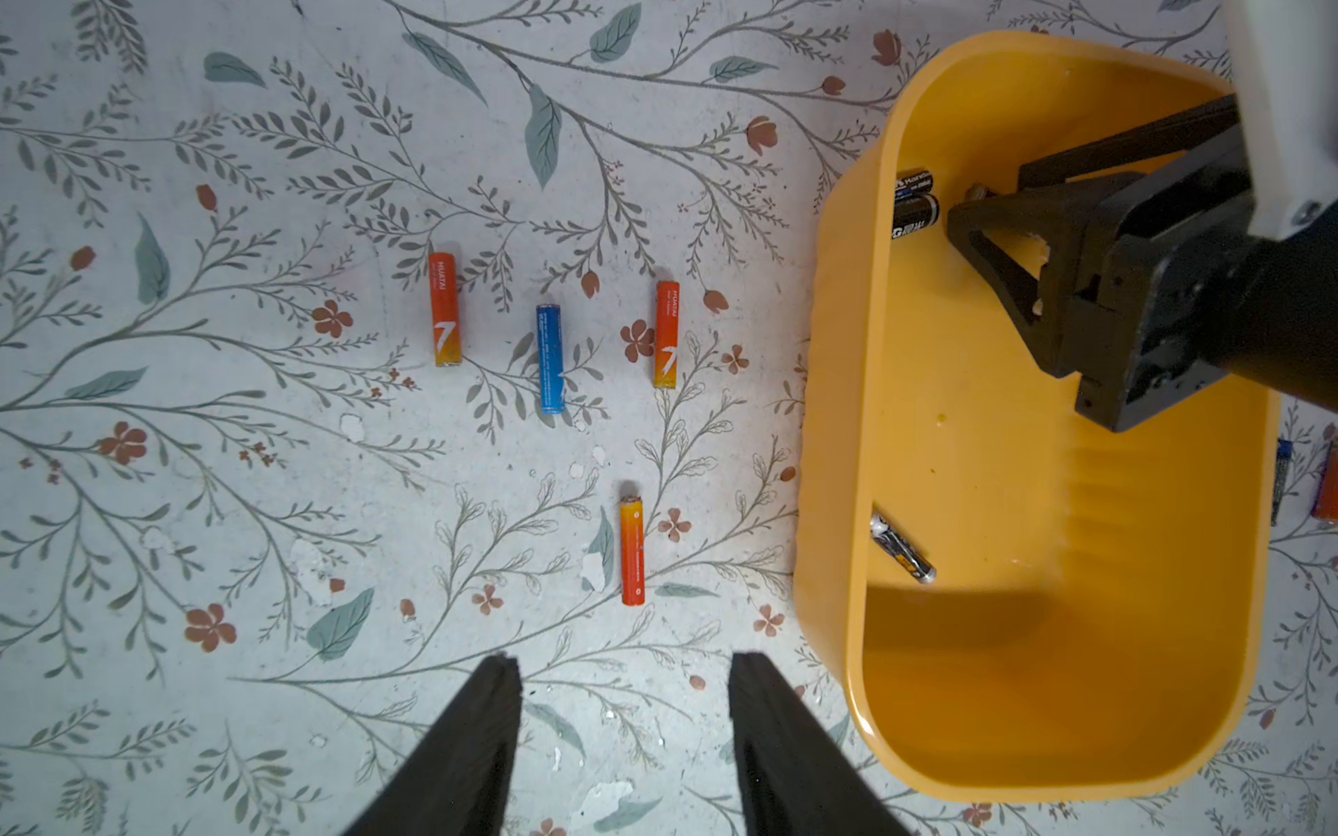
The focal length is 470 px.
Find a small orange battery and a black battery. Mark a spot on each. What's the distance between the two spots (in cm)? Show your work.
Small orange battery: at (629, 512), depth ≈ 20.2 cm
Black battery: at (917, 210), depth ≈ 21.1 cm
Difference in the image plane ≈ 18.1 cm
Depth difference = 21.1 - 20.2 = 0.9 cm
Total distance = √(difference in the image plane² + depth difference²) = √(18.1² + 0.9²) = 18.1 cm
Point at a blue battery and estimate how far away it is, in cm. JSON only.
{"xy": [550, 315], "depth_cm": 19.7}
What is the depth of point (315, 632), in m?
0.196
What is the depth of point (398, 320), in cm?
19.8
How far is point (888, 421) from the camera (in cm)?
21.8
